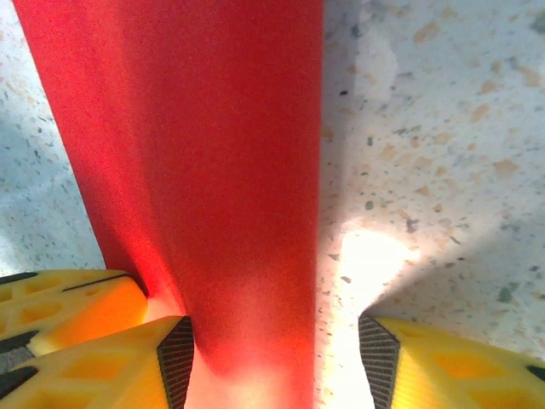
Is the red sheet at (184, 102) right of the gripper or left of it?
For the red sheet at (184, 102), it's left.
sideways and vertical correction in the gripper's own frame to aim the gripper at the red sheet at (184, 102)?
It's 2.1 centimetres to the left and 6.1 centimetres up in the gripper's frame.
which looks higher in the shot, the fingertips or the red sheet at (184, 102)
In the shot, the red sheet at (184, 102) appears higher than the fingertips.
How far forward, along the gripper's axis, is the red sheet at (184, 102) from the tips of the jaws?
The red sheet at (184, 102): 0.7 centimetres.
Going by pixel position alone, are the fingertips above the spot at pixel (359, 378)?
Yes.
